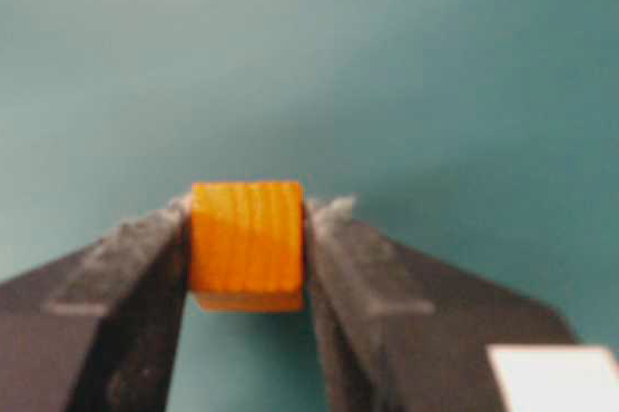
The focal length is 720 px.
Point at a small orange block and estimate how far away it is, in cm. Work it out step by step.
Location: (246, 243)
Endpoints: (190, 246), (303, 246)
Apparent size = 303 − 190 = 113 px
True size ≈ 2.1 cm
Distance = focal length × true size / apparent size = 720 × 2.1 / 113 = 13.4 cm
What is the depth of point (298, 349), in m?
0.160
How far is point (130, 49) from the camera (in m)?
0.178
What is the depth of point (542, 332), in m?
0.082
